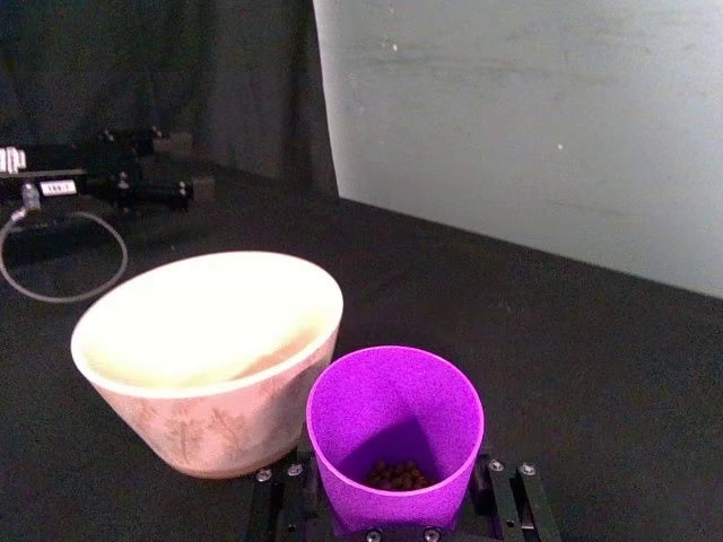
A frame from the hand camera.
The bowl at (205, 340) and the surface at (338, 238): which one is nearer to the camera?
Answer:
The bowl at (205, 340).
Which lies at a shorter distance from the camera: the cup at (395, 412) or the surface at (304, 119)?
Answer:
The cup at (395, 412).
checking depth order, the surface at (200, 238) or the surface at (273, 307) nearer the camera?
Answer:
The surface at (273, 307).
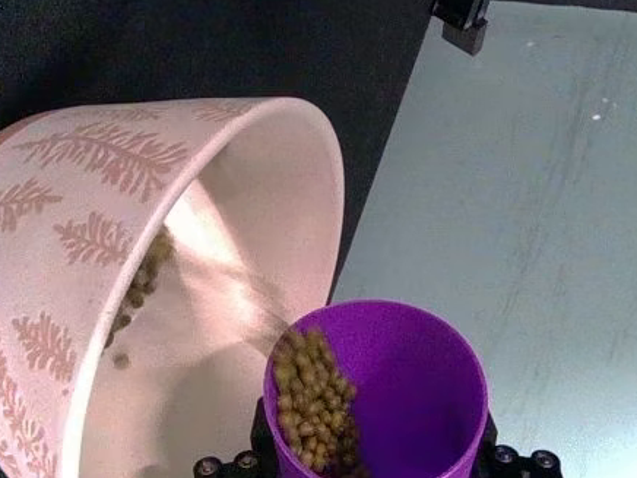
The surface at (446, 354) and the surface at (574, 459): which one is nearer to the camera?
Answer:
The surface at (446, 354).
Which lies at a shorter distance from the camera: the surface at (2, 309) or the smooth purple cup at (408, 398)?
Answer:
The surface at (2, 309).
checking depth order, the surface at (249, 141) or the bowl at (40, 218) nearer the camera?
Answer:
The bowl at (40, 218).
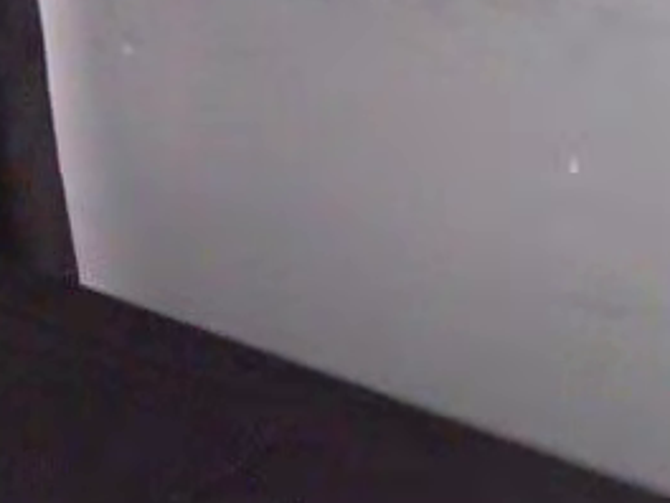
The surface at (303, 3) and the surface at (120, 430): which one is nearer to the camera?
Answer:
The surface at (120, 430).
Which lies at a shorter distance from the camera: the surface at (620, 196) or the surface at (36, 194)?
Answer:
The surface at (620, 196).
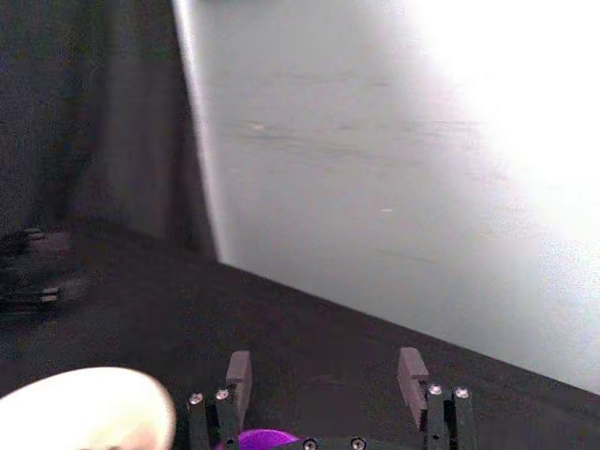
The surface at (480, 81) and the bowl at (85, 409): which one is nearer to the camera?
Answer:
The bowl at (85, 409).
Which lies at a shorter distance from the camera: the surface at (542, 248) or the surface at (44, 93)?
Answer:
The surface at (542, 248).
